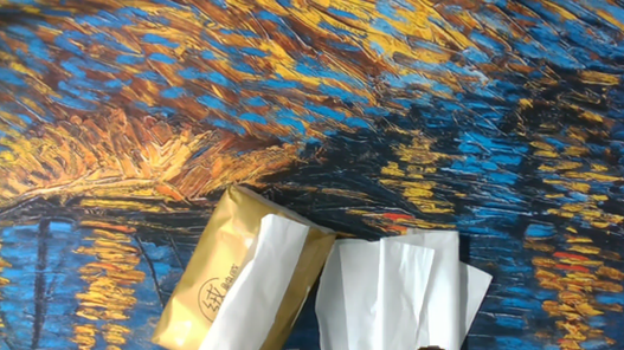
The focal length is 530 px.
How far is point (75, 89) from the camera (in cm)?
46.1
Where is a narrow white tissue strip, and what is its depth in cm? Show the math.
Location: (238, 332)
Edges: (228, 292), (275, 315)
Size in pixels = sqrt((275 - 228)^2 + (315 - 292)^2) = 52 px
Actual size: about 3.7 cm
Depth = focal length * actual size / size in pixels = 530 * 3.7 / 52 = 37.7 cm
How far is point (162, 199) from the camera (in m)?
0.452
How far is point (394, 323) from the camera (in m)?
0.410
